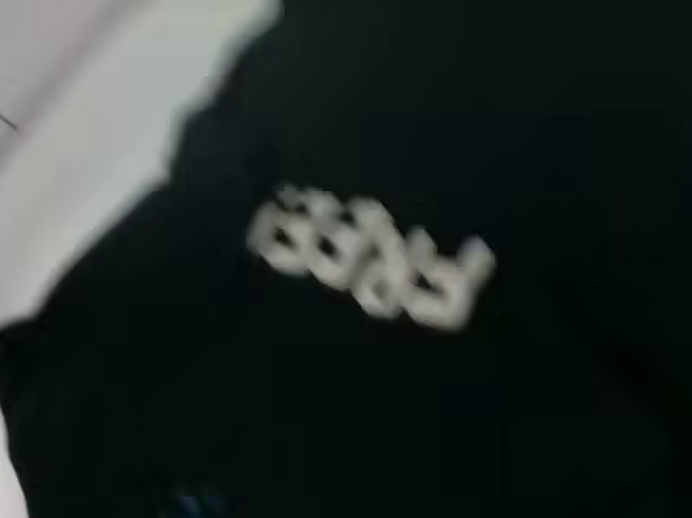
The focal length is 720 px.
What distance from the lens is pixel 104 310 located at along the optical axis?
507 millimetres

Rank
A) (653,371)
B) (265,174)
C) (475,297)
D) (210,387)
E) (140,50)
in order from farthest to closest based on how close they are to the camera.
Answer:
(140,50), (265,174), (210,387), (475,297), (653,371)

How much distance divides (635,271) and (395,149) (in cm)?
18.2

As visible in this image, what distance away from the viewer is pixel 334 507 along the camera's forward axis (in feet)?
1.09

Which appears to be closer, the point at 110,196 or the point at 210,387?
the point at 210,387

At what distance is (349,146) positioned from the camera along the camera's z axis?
1.562ft

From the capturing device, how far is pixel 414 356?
0.35 m

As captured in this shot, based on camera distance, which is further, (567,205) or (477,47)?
(477,47)

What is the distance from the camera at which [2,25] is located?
2.515ft

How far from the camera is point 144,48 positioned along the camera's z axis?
2.566 feet

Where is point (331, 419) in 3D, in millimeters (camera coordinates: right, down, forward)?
(-7, 79, 358)

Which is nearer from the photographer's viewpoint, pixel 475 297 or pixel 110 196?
pixel 475 297

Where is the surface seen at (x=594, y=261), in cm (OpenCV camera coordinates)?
(11.2, 0.1, 32.5)

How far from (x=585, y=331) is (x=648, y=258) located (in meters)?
0.04

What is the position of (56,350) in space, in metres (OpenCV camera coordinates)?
(-0.197, 0.062, 0.506)

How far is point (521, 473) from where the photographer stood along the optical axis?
29.0 centimetres

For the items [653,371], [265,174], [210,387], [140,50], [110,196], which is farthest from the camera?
[140,50]

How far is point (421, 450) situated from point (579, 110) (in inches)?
7.80

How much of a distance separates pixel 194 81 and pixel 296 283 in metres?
0.32

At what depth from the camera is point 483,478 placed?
0.30 meters

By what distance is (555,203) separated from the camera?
355 millimetres

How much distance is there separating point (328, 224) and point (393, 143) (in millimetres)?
67

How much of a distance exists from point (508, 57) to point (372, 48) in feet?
0.42
